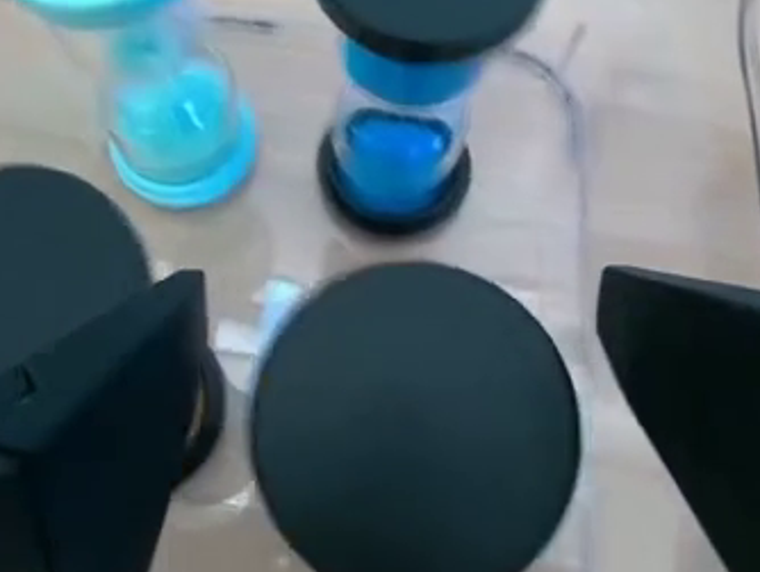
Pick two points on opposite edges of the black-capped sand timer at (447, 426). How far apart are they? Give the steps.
Actual size ≈ 4.6 cm
Opposite edges: (251, 426), (581, 426)
Size in pixels = 581 - 251 = 330 px
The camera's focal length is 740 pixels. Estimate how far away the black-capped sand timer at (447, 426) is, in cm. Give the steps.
Depth = focal length * actual size / size in pixels = 740 * 4.6 / 330 = 10.3 cm
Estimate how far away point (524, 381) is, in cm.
10.6
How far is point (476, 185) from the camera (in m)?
0.23
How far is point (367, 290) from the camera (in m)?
0.11
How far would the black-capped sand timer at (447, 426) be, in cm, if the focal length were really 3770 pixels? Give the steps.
Depth = focal length * actual size / size in pixels = 3770 * 4.6 / 330 = 52.6 cm
